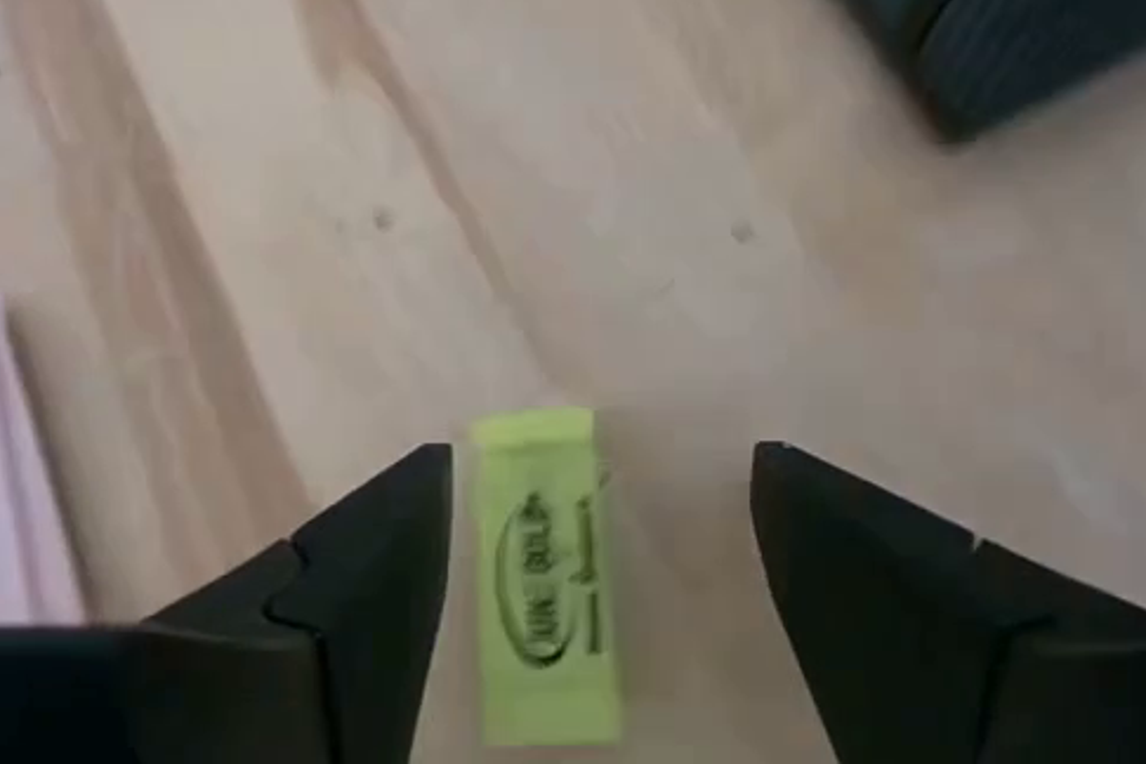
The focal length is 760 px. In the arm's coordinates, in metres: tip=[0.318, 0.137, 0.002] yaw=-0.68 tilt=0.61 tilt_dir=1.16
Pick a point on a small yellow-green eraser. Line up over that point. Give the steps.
Small yellow-green eraser: pixel (541, 609)
Spot straight below the gripper: (606, 474)
Offset right in the picture ≈ -0.011 m
Offset up in the picture ≈ -0.020 m
Picture right, in the arm's axes = (cos(yaw), sin(yaw)) = (cos(-0.68), sin(-0.68)) = (0.778, -0.629)
Picture up, in the arm's axes = (-sin(yaw), cos(yaw)) = (0.629, 0.778)
Move = offset right * picture right + offset up * picture up = -0.011 * (0.778, -0.629) + (-0.020) * (0.629, 0.778) = (-0.021, -0.009) m
New position = tip + move = (0.318, 0.137) + (-0.021, -0.009) = (0.297, 0.128) m
Distance to move = sqrt((-0.021)^2 + (-0.009)^2) = 0.023 m
Lined up before the move (within 0.02 m)? 0.023 >= 0.02, so no
